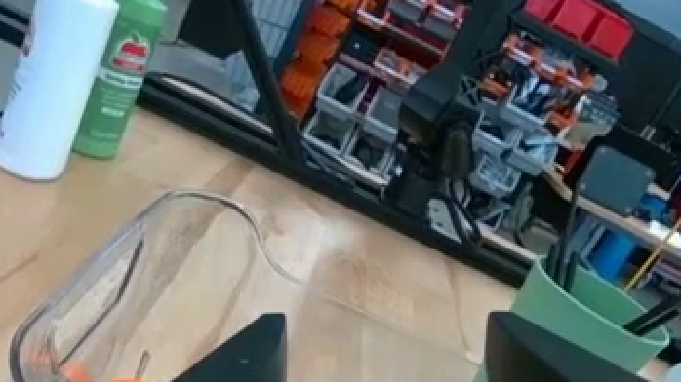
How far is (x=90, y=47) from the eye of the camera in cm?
41.8

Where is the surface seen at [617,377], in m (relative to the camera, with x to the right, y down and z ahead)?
(0.035, 0.023, 0.079)

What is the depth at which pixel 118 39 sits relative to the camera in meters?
0.481

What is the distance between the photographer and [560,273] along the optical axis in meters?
0.394

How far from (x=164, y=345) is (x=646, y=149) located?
2018 millimetres

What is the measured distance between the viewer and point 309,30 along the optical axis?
2.423m

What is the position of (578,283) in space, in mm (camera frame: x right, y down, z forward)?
(150, 59, 400)

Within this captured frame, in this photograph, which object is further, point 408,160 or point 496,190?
point 496,190

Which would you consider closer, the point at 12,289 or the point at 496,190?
the point at 12,289

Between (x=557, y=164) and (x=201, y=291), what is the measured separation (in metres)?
2.019

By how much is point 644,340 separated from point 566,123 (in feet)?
6.284

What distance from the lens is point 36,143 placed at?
0.427m

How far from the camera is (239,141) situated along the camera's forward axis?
0.685 meters

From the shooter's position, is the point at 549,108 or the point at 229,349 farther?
the point at 549,108

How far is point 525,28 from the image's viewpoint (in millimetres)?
2029

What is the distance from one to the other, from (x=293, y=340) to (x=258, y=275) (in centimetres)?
7.5

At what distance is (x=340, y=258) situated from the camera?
1.842 ft

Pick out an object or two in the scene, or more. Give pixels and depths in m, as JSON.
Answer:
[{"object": "green bottle", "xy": [131, 61], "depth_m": 0.492}]
